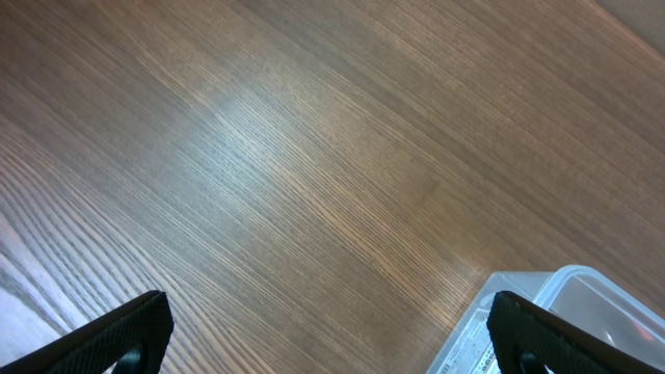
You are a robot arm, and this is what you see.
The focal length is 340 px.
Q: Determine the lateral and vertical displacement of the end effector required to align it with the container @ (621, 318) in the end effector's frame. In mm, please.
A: Shift 273 mm right and 178 mm down.
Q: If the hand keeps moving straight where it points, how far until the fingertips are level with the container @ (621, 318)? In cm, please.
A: Still 15.9 cm.
